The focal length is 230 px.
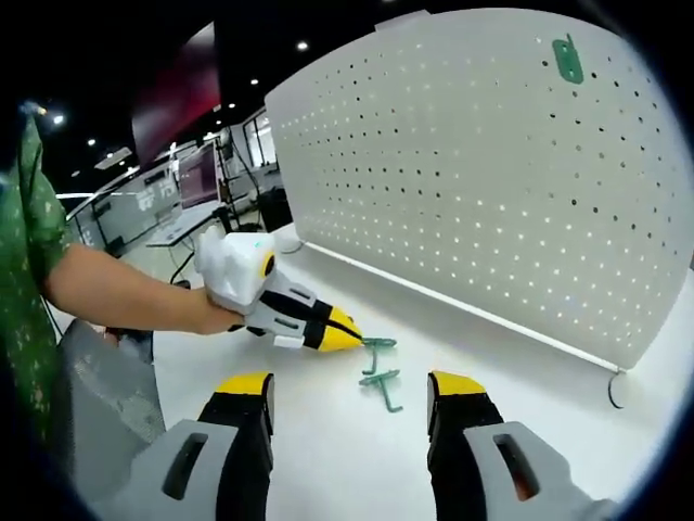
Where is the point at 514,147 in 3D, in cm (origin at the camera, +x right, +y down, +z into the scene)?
(15.2, -11.2, 14.9)

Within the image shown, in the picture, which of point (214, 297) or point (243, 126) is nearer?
point (214, 297)

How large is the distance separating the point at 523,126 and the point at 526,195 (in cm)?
6.8

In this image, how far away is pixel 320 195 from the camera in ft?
1.339

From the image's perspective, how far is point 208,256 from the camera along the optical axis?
169mm

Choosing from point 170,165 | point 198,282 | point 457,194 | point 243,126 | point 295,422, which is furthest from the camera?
point 243,126

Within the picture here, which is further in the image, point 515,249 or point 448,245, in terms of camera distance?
point 448,245

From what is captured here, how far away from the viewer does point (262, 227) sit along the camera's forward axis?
3030 millimetres

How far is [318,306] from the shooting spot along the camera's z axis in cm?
25.9

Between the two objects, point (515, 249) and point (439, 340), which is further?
point (439, 340)

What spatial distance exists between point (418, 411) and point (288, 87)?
1.683 feet

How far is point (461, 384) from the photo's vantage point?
0.079m

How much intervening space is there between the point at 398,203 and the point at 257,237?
7.21 inches

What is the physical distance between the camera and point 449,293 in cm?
30.0

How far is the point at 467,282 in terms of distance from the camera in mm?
268

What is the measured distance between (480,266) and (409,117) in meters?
0.192

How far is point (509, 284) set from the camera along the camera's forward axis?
0.731ft

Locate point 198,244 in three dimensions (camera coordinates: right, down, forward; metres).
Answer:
(-0.134, -0.021, 0.170)

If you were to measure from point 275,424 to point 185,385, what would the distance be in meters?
0.165

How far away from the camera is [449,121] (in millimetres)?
183

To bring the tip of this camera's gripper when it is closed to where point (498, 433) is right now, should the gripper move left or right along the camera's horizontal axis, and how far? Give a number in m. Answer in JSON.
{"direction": "right", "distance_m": 0.033}

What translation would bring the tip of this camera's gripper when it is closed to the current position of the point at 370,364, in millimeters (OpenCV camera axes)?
(11, 55, 120)

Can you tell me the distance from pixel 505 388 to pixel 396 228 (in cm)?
25.1

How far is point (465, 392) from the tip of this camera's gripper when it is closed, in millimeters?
65

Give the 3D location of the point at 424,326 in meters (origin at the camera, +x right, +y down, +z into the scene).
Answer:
(0.096, 0.075, 0.281)

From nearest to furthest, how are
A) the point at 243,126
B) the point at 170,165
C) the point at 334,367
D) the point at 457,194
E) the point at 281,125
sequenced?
the point at 457,194
the point at 334,367
the point at 281,125
the point at 170,165
the point at 243,126

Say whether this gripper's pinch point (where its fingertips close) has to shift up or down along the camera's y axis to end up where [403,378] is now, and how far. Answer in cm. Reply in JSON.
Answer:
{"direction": "down", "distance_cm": 6.4}
